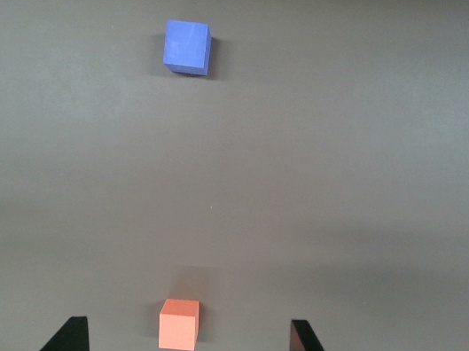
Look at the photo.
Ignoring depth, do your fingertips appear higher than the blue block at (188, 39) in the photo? No.
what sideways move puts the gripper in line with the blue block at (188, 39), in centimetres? 2.4 centimetres to the left, approximately.
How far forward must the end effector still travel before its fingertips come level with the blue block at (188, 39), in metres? The blue block at (188, 39): 0.356 metres.
